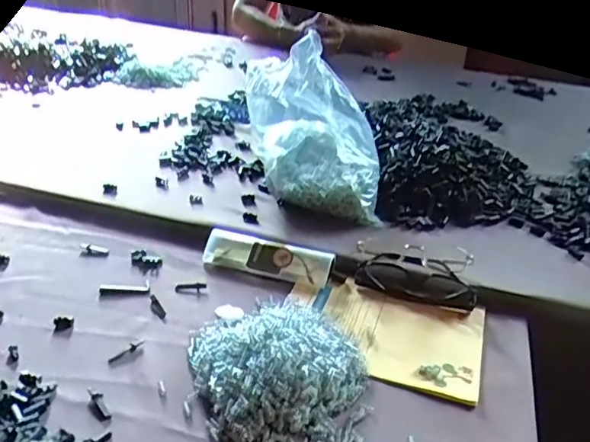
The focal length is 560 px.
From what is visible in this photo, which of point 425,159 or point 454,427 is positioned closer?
point 454,427

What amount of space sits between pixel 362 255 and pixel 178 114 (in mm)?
550

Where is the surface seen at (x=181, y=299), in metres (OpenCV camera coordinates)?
(-0.126, 0.087, 0.621)

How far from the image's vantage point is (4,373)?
1.699 ft

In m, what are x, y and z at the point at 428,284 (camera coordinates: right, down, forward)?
(0.153, 0.073, 0.638)

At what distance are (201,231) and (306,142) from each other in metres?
0.199

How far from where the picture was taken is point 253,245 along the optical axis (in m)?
0.670

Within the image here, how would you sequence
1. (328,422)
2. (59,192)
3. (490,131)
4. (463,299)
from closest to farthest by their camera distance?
1. (328,422)
2. (463,299)
3. (59,192)
4. (490,131)

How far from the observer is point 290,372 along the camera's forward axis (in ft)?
1.595

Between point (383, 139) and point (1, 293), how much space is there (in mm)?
594

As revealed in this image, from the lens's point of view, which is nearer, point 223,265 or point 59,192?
point 223,265

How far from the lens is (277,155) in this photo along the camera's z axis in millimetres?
775

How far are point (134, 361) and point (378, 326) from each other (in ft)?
0.821

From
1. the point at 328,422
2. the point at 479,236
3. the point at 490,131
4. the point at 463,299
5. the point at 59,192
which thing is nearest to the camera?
the point at 328,422

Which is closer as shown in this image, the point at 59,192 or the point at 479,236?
the point at 479,236

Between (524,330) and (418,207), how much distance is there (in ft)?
0.726

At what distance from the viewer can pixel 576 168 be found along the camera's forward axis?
90.2 centimetres

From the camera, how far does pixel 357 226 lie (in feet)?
2.389

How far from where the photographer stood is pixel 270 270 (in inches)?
25.82

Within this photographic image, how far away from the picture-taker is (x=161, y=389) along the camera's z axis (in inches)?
19.98

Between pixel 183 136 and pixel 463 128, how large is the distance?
20.81 inches

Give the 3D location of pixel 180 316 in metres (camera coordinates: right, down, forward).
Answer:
(-0.122, 0.102, 0.595)

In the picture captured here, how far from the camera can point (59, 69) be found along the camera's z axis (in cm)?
120.3
